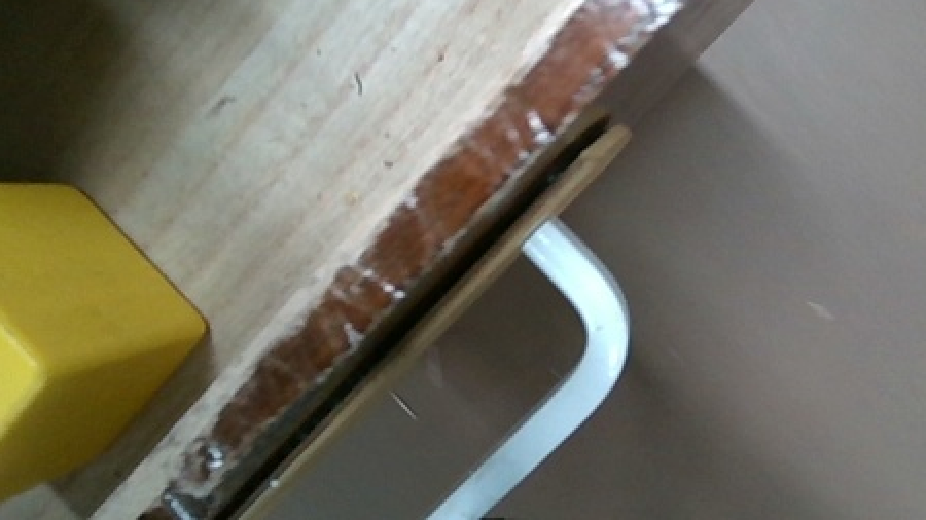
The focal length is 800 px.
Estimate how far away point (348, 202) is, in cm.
19.0
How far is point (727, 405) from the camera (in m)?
0.307
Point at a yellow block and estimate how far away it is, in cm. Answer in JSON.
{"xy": [13, 350], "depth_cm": 15.0}
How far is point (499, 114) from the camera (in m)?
0.107
